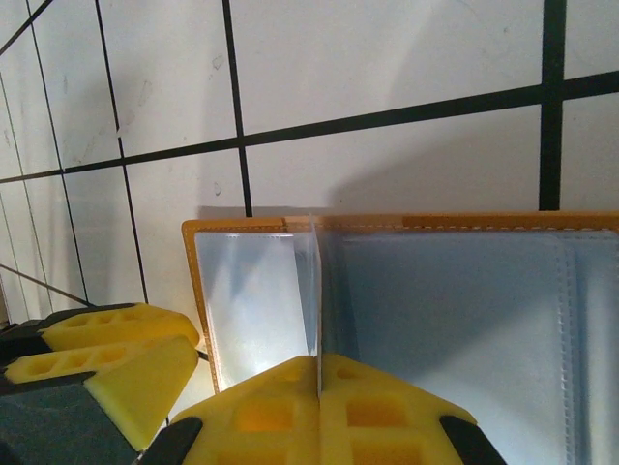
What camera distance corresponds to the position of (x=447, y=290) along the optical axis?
9.4cm

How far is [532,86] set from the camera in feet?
0.26

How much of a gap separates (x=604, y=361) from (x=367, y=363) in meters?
0.06

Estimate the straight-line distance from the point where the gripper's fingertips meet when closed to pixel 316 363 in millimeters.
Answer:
10

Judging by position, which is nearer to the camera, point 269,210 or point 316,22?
point 316,22

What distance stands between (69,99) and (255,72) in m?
0.17

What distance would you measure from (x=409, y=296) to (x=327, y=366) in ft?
0.11

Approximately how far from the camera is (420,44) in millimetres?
93

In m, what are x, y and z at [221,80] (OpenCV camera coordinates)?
(-0.033, -0.058, 0.143)

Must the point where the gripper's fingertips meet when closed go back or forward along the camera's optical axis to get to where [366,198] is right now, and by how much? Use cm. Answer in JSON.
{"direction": "forward", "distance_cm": 1.9}

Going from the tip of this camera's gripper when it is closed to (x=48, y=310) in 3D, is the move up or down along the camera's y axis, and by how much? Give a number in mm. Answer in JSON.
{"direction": "down", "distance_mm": 37}

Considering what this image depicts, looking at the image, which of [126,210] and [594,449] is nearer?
[594,449]

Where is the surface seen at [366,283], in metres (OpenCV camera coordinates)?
(0.017, 0.014, 0.111)

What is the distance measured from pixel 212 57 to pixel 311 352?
11.4 centimetres

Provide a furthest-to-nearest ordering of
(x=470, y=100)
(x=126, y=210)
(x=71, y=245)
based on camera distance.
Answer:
1. (x=71, y=245)
2. (x=126, y=210)
3. (x=470, y=100)

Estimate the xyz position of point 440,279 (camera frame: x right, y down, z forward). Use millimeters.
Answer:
(33, 11, 95)

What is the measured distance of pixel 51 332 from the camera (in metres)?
0.16

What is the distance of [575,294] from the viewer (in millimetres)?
76

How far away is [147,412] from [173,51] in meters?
0.14

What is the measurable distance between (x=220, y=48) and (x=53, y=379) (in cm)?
13.0

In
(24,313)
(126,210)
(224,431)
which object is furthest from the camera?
(24,313)

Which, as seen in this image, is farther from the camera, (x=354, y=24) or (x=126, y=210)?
(x=126, y=210)

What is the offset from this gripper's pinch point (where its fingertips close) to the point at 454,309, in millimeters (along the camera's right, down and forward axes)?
(34, -16, 1)

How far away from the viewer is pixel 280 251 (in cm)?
12.6

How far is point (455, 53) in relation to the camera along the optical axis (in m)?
0.09

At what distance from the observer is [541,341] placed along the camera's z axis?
81 mm

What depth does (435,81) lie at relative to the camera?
3.66 inches
